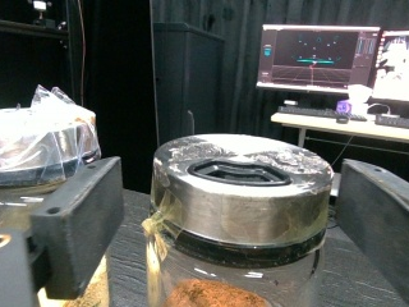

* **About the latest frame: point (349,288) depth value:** 18 centimetres
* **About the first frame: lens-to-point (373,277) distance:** 19 centimetres
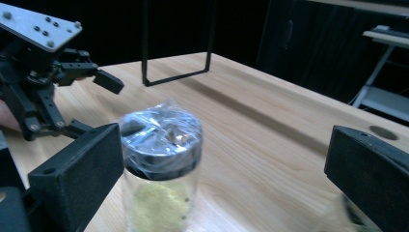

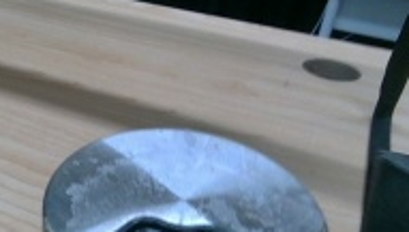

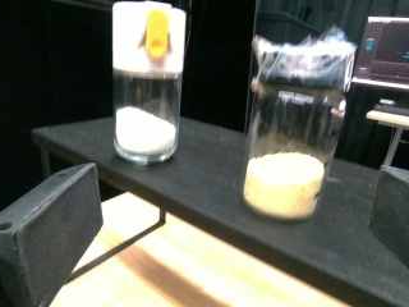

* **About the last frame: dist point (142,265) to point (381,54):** 163 centimetres
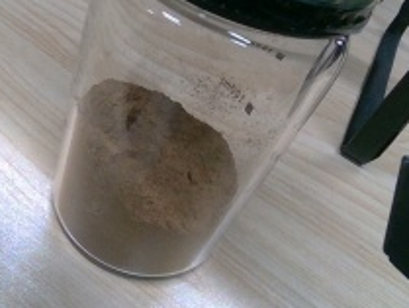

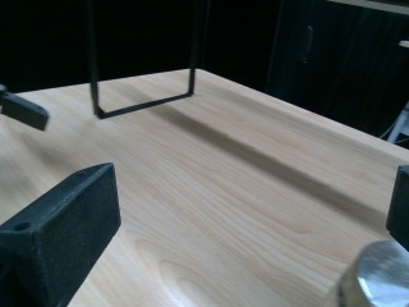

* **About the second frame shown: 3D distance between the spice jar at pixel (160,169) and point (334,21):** 214 centimetres
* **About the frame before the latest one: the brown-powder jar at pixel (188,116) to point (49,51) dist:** 13 centimetres
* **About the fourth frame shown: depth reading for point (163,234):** 50 centimetres
